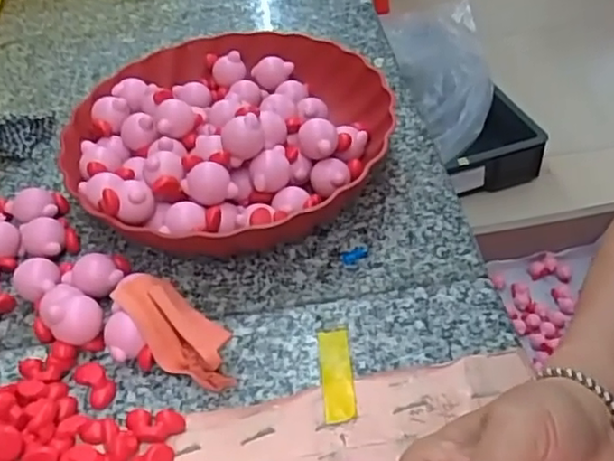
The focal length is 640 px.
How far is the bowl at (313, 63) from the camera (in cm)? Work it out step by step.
Edges: (58, 165), (395, 115)
Real size ≈ 25.8 cm
Apparent size = √((395 − 58)² + (165 − 115)²) = 341 px
Distance = focal length × real size ÷ apparent size = 640 × 25.8 ÷ 341 = 48.4 cm
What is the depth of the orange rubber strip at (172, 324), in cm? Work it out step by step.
Edges: (116, 286), (233, 382)
Real size ≈ 8.9 cm
Apparent size = √((233 − 116)² + (382 − 286)²) = 151 px
Distance = focal length × real size ÷ apparent size = 640 × 8.9 ÷ 151 = 37.7 cm
